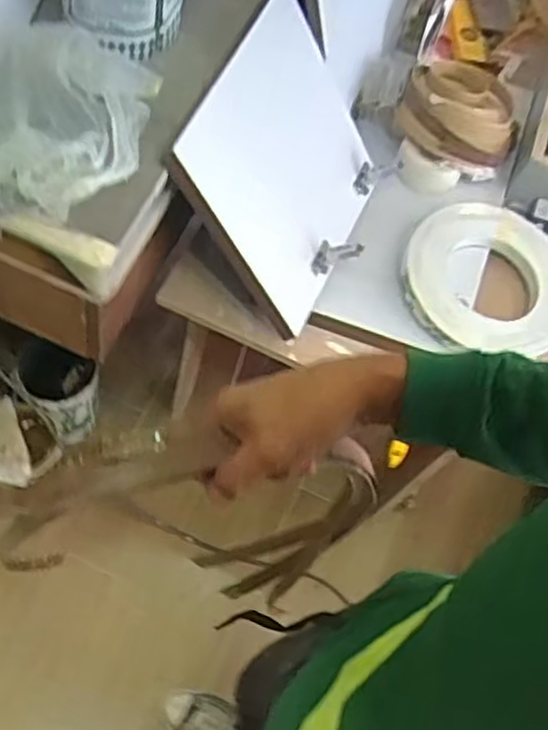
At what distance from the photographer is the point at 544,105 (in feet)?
4.429

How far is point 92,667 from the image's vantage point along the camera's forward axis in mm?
1322

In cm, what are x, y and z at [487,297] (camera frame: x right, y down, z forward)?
(30.7, -8.0, 120.7)

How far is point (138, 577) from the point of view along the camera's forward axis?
1388 millimetres

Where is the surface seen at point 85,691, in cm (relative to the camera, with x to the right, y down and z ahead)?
(-39.8, 69.2, 129.8)

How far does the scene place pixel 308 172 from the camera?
1.221 metres

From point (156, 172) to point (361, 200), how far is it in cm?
41.8

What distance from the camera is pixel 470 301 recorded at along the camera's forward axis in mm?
1205

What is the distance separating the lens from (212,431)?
1.694 feet

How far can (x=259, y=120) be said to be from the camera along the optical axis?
1.156m

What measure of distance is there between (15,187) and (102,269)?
0.138m

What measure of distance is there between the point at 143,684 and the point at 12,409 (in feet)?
2.097

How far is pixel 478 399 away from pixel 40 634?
1.162m

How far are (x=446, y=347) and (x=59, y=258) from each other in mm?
614

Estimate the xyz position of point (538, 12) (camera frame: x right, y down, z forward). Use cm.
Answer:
(43.9, -60.0, 154.5)

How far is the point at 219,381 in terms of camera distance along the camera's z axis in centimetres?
146.1

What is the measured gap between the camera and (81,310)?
93.9 cm
